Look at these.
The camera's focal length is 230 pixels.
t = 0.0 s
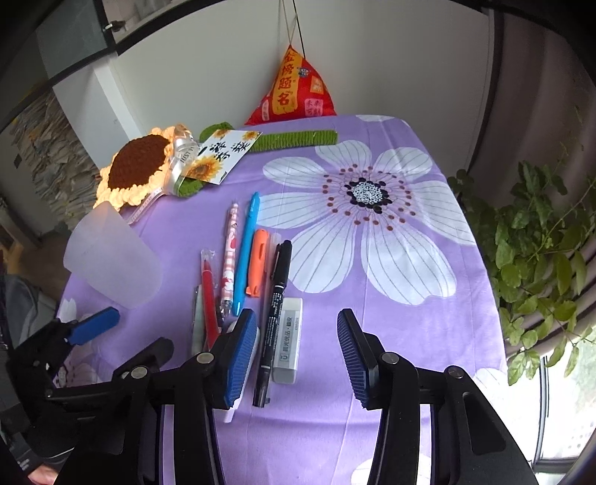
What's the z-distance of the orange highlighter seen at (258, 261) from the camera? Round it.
It's 8 inches away.

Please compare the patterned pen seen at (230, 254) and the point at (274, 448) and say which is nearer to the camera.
That would be the point at (274, 448).

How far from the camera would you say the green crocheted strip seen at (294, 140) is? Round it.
It's about 12 inches away.

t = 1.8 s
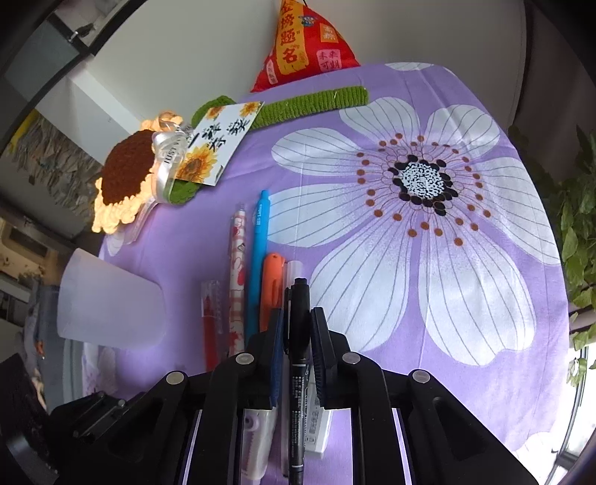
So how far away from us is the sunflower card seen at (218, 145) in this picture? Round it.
Its depth is about 8 inches.

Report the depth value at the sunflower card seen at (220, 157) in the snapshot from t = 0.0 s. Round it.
Estimated at 11 inches.

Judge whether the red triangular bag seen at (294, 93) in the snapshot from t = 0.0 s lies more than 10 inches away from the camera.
Yep.

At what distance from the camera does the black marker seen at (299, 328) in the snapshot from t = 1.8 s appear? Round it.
That's 4 inches.

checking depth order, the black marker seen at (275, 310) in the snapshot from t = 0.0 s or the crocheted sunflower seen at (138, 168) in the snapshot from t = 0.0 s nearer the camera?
The black marker is closest.

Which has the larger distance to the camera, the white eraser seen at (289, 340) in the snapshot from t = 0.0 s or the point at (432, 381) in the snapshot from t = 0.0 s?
The farther one is the white eraser seen at (289, 340) in the snapshot from t = 0.0 s.

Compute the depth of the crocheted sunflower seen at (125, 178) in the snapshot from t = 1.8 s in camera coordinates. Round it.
Around 9 inches.

